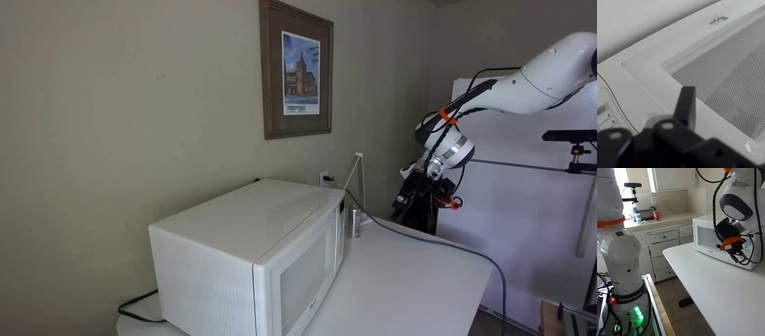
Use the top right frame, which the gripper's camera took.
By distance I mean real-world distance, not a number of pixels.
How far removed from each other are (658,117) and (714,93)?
9.0 cm

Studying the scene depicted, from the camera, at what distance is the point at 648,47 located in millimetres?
443

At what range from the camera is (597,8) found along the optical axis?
15.09 inches

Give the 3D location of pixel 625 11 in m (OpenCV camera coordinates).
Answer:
(-0.078, -0.103, 0.418)

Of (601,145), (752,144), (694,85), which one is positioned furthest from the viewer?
(694,85)

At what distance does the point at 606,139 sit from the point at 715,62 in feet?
1.173

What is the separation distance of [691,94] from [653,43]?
313mm

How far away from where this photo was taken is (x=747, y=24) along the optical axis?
20.56 inches

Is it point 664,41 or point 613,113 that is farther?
point 664,41

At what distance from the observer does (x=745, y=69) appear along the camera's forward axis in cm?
44.7

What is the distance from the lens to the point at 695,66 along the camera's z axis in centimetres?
44.5

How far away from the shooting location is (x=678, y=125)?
0.118 m

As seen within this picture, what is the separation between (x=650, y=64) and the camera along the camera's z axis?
42.2 cm

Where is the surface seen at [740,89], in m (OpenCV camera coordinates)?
(0.087, 0.008, 0.417)

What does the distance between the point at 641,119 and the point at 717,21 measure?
226mm

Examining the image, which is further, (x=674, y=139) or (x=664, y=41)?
(x=664, y=41)

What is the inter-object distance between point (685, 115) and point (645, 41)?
0.336 meters

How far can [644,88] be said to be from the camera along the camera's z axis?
39.4 centimetres

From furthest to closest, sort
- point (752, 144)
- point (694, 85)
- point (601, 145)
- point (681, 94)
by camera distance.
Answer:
point (694, 85), point (752, 144), point (681, 94), point (601, 145)

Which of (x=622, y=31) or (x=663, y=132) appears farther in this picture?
(x=622, y=31)

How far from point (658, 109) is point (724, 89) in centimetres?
10.3

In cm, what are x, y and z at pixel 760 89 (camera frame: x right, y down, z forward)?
(11.7, 0.9, 41.6)

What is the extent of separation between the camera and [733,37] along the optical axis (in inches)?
19.66
